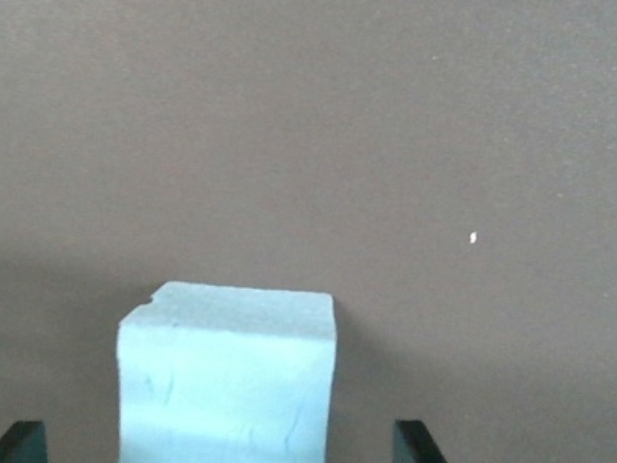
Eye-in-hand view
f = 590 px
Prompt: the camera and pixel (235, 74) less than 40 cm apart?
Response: Yes

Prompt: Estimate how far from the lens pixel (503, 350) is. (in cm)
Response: 21.2 cm

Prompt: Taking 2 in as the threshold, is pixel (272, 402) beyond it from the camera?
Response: Yes

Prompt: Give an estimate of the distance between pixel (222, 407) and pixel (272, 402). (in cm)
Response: 1.3 cm

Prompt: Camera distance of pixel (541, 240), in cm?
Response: 20.8 cm

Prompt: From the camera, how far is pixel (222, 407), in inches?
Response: 5.8 in

